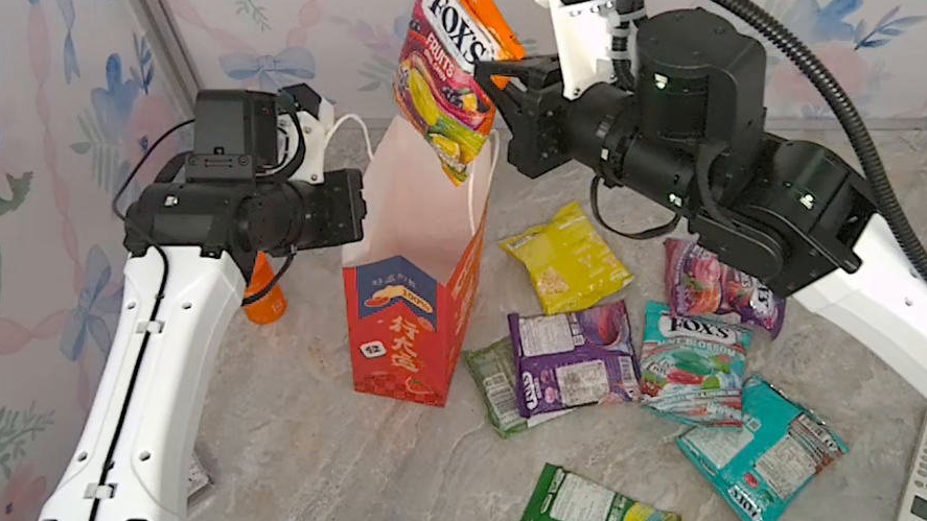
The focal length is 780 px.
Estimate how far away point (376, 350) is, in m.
0.858
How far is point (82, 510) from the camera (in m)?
0.409
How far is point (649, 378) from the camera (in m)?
0.927
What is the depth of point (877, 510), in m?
0.862
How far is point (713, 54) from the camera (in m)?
0.418
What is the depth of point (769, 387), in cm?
93.0
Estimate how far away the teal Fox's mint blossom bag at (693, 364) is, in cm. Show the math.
Edge pixels: (642, 364), (744, 364)
True size ≈ 12.4 cm
Size in pixels = 744 - 642 = 102 px
Depth = focal length · true size / size in pixels = 780 · 12.4 / 102 = 94.8 cm
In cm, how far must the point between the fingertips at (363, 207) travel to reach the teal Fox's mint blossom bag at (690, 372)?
43.0
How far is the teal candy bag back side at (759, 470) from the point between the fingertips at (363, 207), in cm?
51.5
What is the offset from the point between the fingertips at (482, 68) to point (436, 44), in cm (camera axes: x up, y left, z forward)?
2.4, 3.8, 2.7
